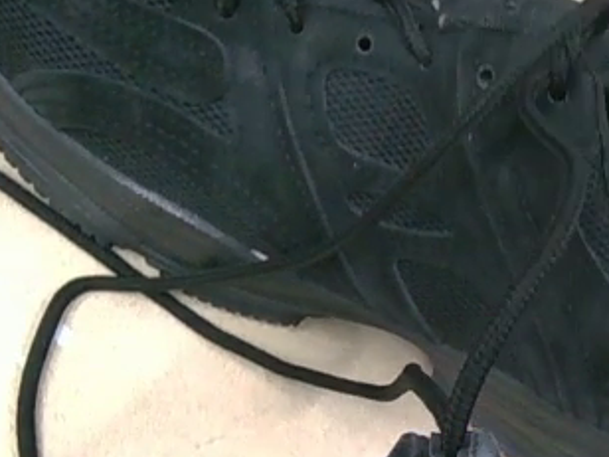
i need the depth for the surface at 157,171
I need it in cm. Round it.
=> 21 centimeters
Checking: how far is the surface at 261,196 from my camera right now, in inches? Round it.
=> 8 inches
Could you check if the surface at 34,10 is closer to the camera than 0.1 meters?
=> no
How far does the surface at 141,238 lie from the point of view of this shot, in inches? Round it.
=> 9 inches
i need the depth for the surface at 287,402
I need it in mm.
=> 242 millimeters
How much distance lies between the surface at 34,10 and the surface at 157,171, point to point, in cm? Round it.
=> 4 centimeters
